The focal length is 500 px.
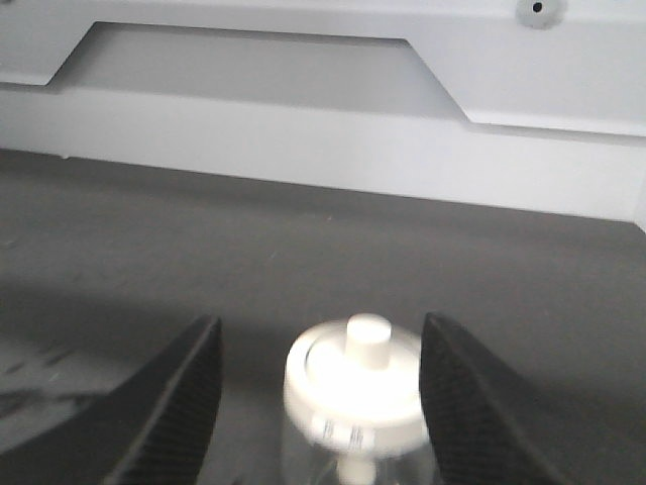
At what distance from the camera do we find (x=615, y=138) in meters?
0.72

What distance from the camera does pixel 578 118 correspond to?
2.312 ft

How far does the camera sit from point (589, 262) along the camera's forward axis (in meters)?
0.61

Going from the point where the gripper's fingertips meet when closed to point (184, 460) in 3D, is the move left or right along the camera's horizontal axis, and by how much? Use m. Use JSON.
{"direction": "left", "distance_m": 0.025}

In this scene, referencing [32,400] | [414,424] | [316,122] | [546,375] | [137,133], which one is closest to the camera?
[414,424]

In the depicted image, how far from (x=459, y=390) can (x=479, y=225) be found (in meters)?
0.64

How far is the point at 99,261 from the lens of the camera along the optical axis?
537mm

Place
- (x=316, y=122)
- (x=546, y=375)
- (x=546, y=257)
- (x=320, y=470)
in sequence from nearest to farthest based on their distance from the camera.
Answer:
(x=320, y=470) < (x=546, y=375) < (x=546, y=257) < (x=316, y=122)

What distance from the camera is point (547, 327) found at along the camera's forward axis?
46.2 cm

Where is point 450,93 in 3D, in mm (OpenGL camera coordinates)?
(181, 195, -730)

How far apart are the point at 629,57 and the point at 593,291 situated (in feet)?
1.11

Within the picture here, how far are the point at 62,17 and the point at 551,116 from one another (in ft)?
2.57

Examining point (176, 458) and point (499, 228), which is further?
point (499, 228)

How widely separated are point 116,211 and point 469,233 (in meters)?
0.48

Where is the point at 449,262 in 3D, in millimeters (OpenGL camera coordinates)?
(144, -41, -585)

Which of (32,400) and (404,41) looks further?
(404,41)

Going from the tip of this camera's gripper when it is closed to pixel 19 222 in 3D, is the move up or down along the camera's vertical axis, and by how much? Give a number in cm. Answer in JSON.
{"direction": "up", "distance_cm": 3.6}

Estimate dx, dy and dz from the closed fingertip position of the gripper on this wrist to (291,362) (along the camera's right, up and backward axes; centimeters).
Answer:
(-1.9, -4.1, -14.2)

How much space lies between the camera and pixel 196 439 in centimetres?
9.7

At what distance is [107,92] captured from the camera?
87.4cm

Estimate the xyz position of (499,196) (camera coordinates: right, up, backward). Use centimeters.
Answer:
(27.2, 4.9, -78.9)

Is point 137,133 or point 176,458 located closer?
point 176,458

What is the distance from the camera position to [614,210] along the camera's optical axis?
76.1cm

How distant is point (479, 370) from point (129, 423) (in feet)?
0.20

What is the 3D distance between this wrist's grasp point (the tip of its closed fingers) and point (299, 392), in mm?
137

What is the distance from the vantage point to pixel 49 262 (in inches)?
20.77

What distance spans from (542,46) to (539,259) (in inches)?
11.61
